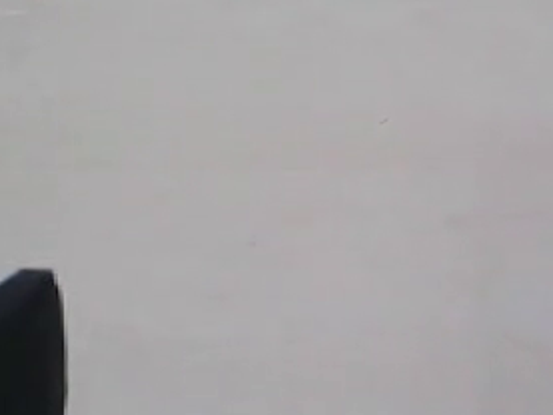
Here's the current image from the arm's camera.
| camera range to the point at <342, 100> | 49 cm |
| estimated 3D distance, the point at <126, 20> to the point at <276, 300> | 19 cm |
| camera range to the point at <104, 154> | 48 cm |
